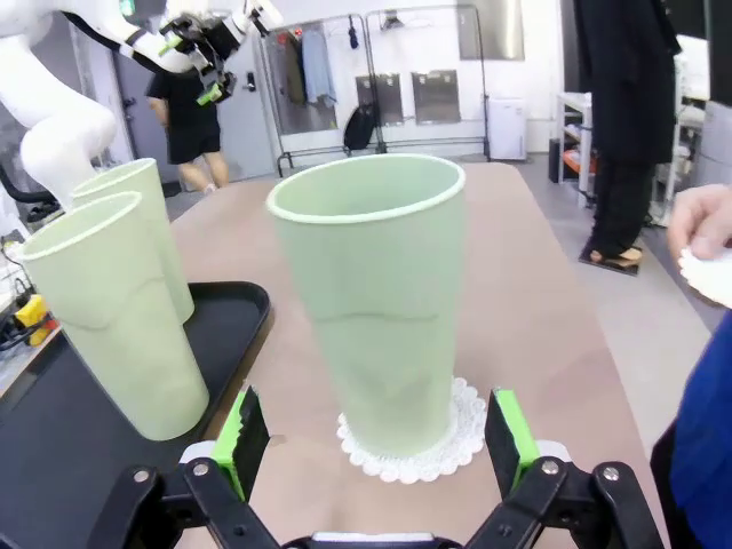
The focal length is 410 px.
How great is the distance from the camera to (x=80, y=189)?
31.3 cm

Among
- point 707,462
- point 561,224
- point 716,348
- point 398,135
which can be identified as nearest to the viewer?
point 707,462

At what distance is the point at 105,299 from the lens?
193 mm

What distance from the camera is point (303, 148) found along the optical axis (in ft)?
13.083

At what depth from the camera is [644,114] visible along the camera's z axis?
1365 mm

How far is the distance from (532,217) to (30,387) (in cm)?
61.3

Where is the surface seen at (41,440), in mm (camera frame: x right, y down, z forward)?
(-277, 129, 254)

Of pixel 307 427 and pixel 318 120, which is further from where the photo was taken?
pixel 318 120

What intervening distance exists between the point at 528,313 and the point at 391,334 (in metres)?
0.203

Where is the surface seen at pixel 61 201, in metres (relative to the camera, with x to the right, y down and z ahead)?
(-0.565, -0.159, 0.600)

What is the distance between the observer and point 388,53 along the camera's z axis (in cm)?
332.4

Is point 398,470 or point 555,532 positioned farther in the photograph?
point 398,470

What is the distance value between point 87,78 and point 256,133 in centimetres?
178.8

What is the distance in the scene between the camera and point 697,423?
0.954 feet

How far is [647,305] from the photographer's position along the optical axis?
158.6 cm

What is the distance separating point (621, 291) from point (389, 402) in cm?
191.1

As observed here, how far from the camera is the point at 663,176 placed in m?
2.202

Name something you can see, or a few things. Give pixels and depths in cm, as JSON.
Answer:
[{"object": "scalloped white coaster", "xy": [400, 467], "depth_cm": 22.9}]
